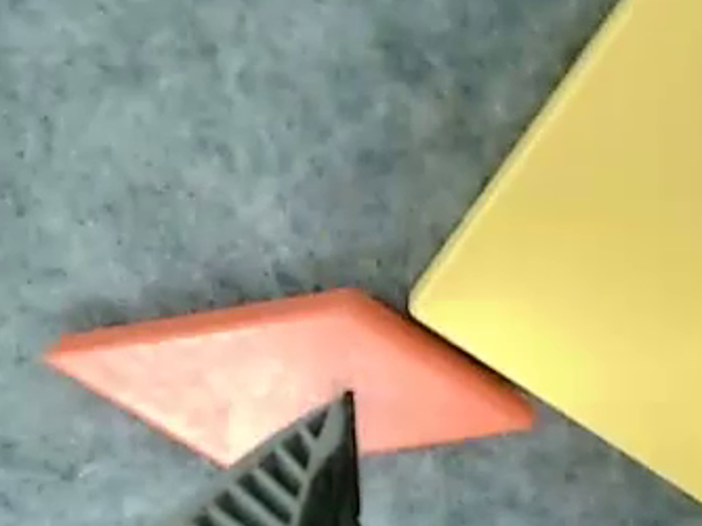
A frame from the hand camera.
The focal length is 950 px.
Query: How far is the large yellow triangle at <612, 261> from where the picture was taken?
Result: 0.135m
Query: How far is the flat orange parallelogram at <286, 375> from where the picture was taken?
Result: 0.142m
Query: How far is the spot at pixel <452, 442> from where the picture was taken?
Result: 0.153m
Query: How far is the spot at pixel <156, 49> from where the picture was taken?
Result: 0.138m
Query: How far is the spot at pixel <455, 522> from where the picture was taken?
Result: 0.157m
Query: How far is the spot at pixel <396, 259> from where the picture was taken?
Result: 0.144m
